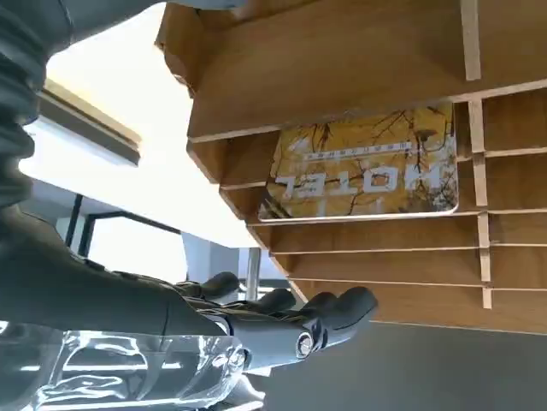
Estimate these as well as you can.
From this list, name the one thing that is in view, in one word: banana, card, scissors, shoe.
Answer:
Card
If I'm looking through this camera, how far away is the point at (311,21)?
Answer:
13.2 cm
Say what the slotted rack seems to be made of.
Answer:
It seems to be made of wood.
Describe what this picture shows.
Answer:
A dark robotic hand with a clear bottle-like object beside it is near a slotted rack holding a yellow-brown card, with the scene appearing upside down or tilted.
Checking: how far is the yellow-brown hotel card at (365,165) from my camera right now?
Answer:
10.0 cm
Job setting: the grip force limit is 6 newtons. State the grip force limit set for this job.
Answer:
6 newtons
